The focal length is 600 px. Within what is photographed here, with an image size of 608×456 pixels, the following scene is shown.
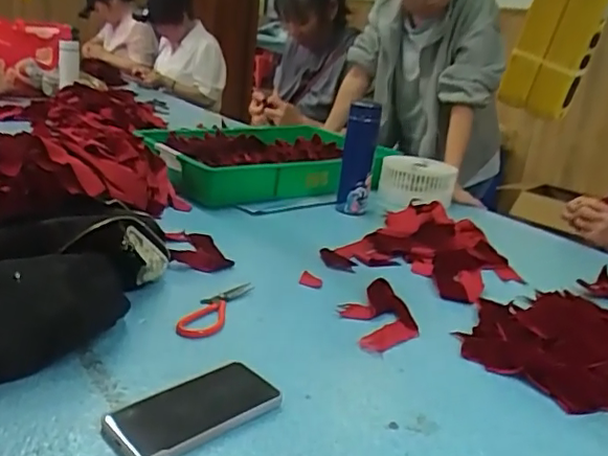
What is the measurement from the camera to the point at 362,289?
870 mm

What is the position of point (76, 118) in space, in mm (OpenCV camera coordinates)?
(-593, -286, 1526)

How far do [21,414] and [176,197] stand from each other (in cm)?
65.7

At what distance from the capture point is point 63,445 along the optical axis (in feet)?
1.654

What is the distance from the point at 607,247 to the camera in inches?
46.02

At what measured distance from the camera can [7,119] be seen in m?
1.518

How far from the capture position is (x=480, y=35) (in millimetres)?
1282

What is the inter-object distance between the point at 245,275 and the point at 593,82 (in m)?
2.230

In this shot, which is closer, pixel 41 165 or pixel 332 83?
pixel 41 165

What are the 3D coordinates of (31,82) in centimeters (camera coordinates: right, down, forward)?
(-84.9, -45.6, 181.6)

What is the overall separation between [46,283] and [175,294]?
21.3cm

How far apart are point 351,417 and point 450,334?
0.749ft

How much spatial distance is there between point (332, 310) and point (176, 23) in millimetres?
1633

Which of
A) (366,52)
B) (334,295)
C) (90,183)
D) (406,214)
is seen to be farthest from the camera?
(366,52)

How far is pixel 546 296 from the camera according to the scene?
892mm

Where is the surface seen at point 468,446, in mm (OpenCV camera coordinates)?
(156, 208, 581)

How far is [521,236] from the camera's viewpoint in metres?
1.173

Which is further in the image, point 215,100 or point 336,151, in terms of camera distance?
point 215,100

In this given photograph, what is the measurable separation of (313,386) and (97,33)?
2260 mm

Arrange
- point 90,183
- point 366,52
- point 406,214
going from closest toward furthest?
point 90,183 < point 406,214 < point 366,52

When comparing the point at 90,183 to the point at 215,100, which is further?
the point at 215,100

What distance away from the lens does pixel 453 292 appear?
89.0 centimetres

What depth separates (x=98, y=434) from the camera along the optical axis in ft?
1.706
